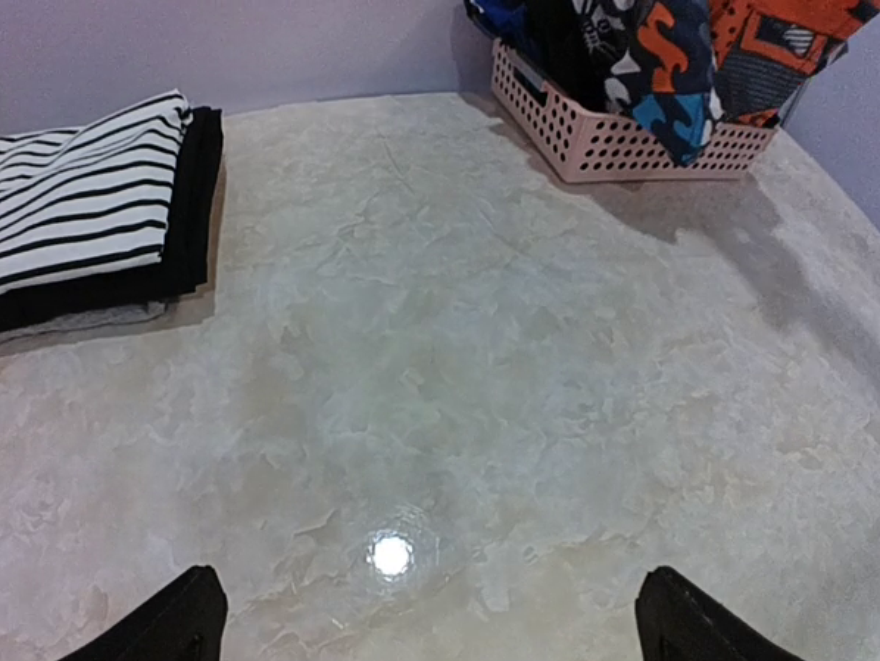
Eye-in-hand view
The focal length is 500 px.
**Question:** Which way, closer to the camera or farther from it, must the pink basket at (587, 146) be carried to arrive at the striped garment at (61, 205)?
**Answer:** closer

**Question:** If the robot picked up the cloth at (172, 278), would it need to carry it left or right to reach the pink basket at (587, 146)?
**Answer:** right

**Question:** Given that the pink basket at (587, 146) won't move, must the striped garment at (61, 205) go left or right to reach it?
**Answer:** right

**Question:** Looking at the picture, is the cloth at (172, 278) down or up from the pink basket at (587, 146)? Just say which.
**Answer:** down

